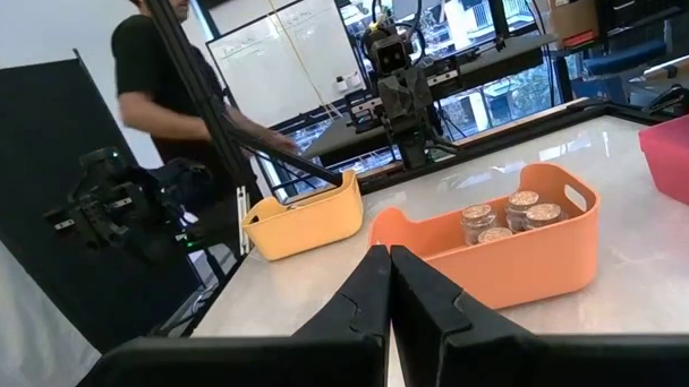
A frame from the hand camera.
**Now find how far point 537,119 is from point 621,232. Use m. Roughly is fine.**
0.44 meters

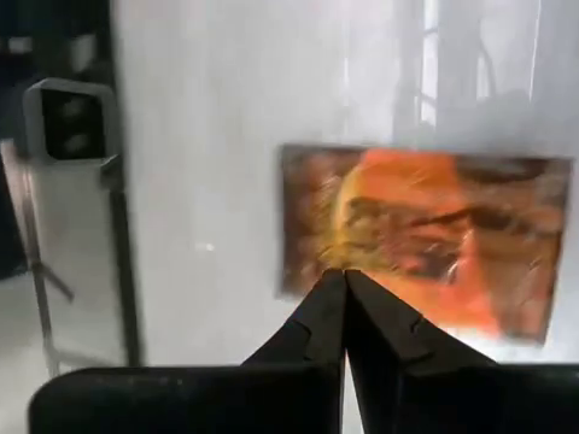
**Now find how far point 247,194 is from point 168,146. Use m. Roughly is fine.**
0.06 meters

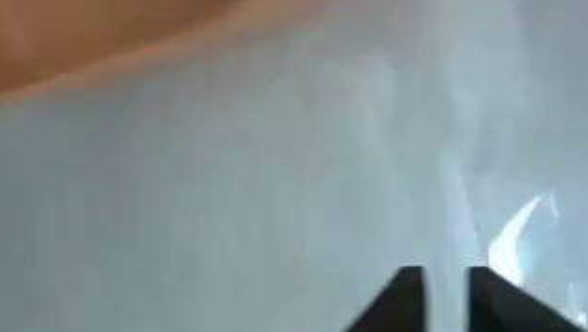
**Now find how far point 478,192 is from point 152,267. Use m. Roughly is fine.**
0.18 meters

